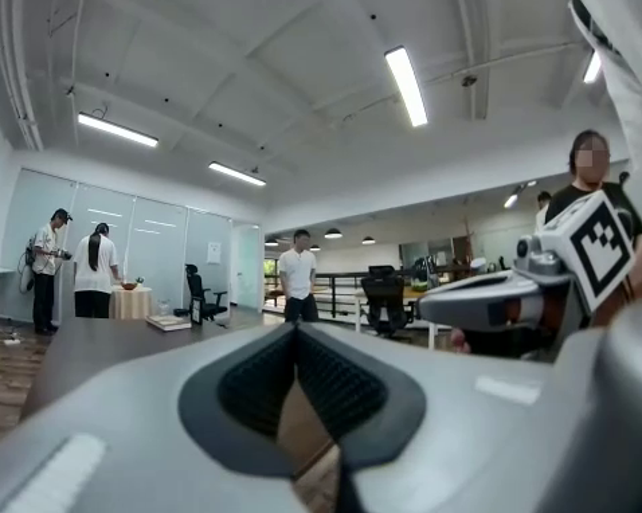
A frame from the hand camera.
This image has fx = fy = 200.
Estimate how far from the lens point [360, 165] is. 386.1 cm.
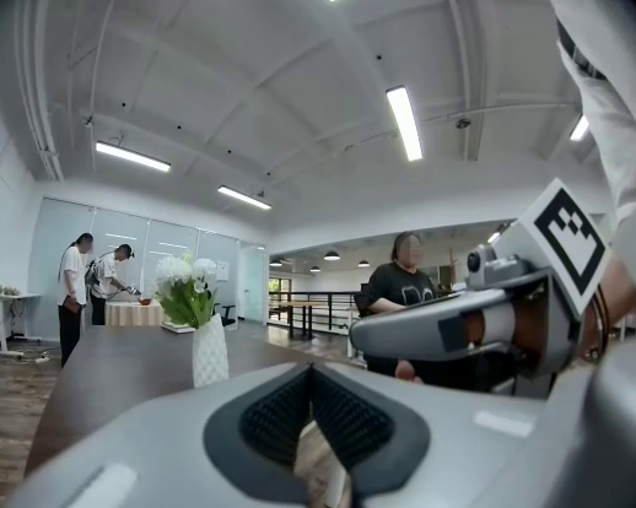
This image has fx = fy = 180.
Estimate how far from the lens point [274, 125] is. 280.3 cm.
